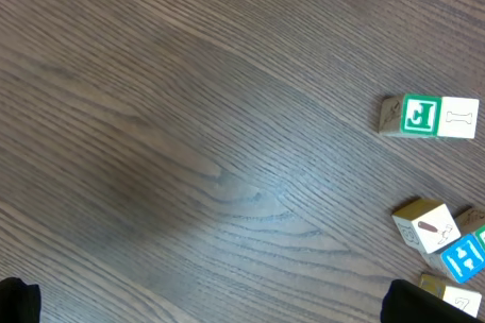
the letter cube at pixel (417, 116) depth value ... 26 cm
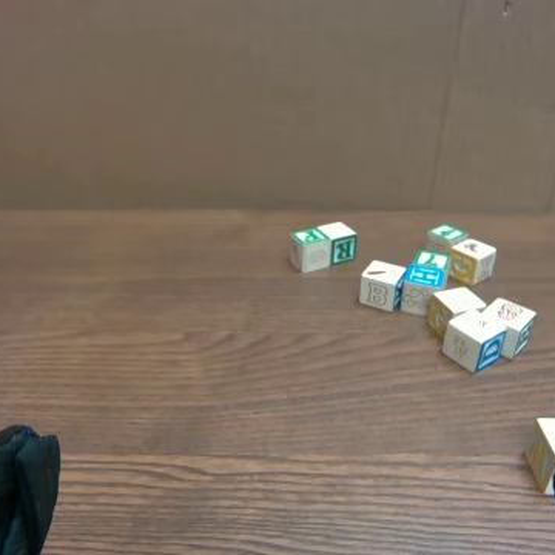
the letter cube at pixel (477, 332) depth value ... 35 cm
